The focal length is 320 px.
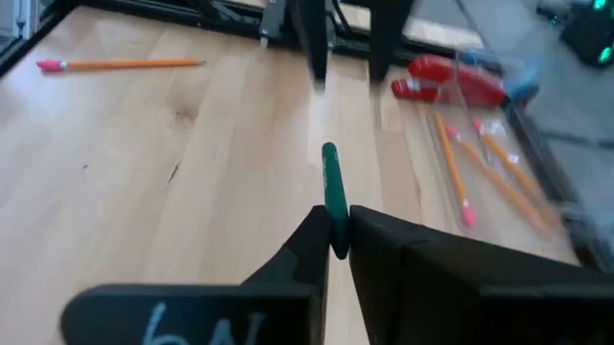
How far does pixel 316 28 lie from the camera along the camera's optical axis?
0.482ft

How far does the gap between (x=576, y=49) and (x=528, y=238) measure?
3.817m

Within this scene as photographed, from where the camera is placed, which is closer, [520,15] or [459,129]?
[459,129]

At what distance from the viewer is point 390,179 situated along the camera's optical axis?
399 mm

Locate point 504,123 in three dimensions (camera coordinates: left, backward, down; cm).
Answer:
(-32.8, -52.0, -8.1)

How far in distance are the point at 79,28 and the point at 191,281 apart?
423mm

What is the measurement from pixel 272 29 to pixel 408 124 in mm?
264

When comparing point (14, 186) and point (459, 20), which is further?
point (459, 20)

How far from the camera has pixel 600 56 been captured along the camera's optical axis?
2.923 meters

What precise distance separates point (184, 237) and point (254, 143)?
14.2cm

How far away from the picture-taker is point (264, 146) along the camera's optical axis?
0.391 metres

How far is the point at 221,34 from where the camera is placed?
516mm

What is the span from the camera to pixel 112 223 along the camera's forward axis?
0.297m

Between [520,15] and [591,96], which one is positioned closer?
[591,96]

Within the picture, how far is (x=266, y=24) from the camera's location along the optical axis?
0.511 meters

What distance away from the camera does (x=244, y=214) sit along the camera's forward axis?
329 mm

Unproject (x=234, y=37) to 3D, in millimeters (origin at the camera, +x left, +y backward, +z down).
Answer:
(120, -520, -223)

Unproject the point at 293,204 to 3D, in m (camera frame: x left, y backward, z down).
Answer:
(0.014, -0.348, 0.035)

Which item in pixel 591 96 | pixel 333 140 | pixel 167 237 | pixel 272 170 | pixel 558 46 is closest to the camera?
pixel 167 237

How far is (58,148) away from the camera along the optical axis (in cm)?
33.3

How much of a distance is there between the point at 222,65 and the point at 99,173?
23.3 centimetres

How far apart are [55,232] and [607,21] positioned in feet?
13.680

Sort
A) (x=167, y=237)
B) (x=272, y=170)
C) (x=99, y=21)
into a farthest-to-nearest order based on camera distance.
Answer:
(x=99, y=21), (x=272, y=170), (x=167, y=237)
